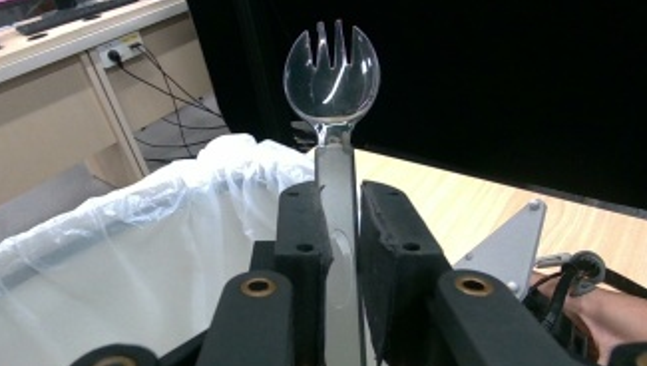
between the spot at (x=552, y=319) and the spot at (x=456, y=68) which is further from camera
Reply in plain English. Checking the spot at (x=552, y=319) against the spot at (x=456, y=68), the farther from the camera turns out to be the spot at (x=456, y=68).
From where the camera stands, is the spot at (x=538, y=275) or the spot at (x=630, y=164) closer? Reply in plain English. Of the spot at (x=538, y=275) and the spot at (x=630, y=164), the camera is closer to the spot at (x=538, y=275).
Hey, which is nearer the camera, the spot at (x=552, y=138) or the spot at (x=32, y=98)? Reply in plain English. Of the spot at (x=32, y=98) and the spot at (x=552, y=138), the one nearer the lens is the spot at (x=552, y=138).
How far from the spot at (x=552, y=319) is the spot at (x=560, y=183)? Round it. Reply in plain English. Measured point to point, the spot at (x=560, y=183) and the spot at (x=552, y=319) are 104 centimeters apart.
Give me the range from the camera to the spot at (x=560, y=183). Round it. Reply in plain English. The spot at (x=560, y=183) is at a depth of 116 centimeters.
